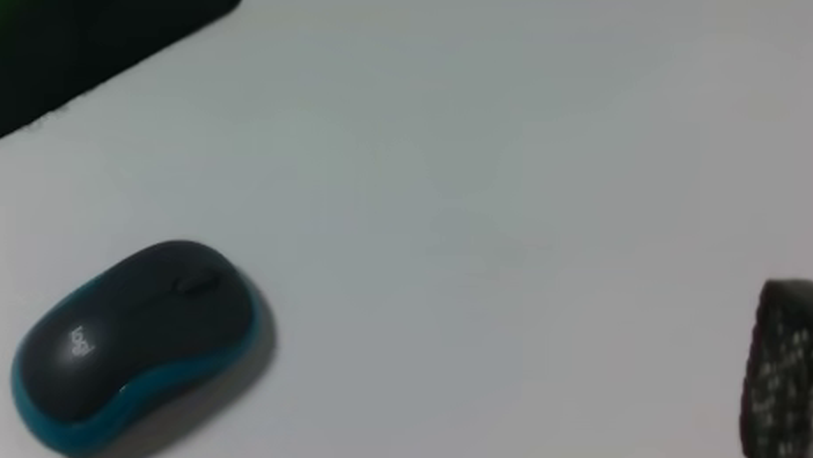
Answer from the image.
(1) Next: overall length of the mouse at column 153, row 326. Tell me briefly.
Solution: 0.096 m.
(2) the mouse at column 153, row 326 how wide
Tell me briefly.
Solution: About 0.055 m across.
